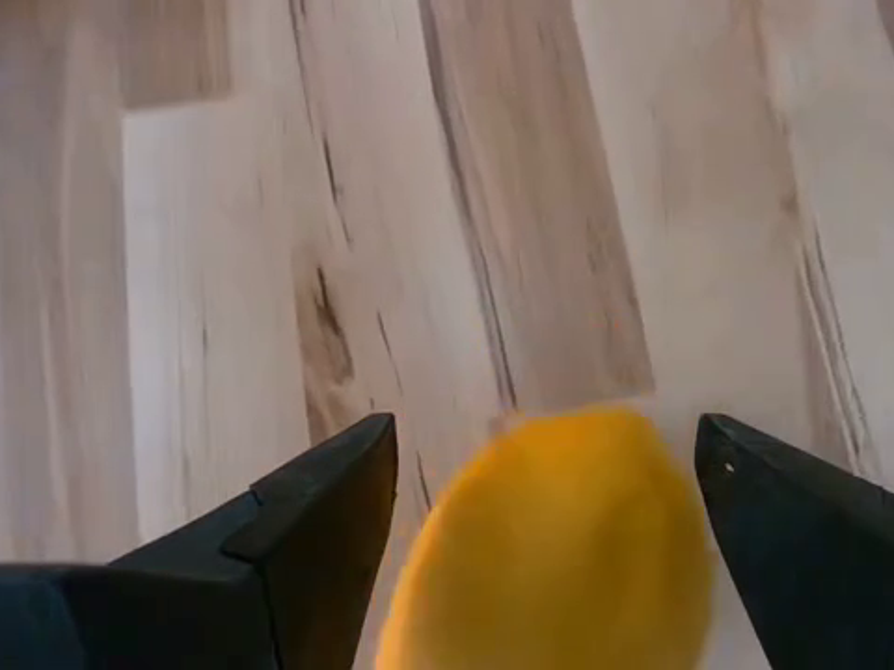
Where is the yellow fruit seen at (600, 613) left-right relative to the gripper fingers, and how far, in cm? right: 1.0 cm
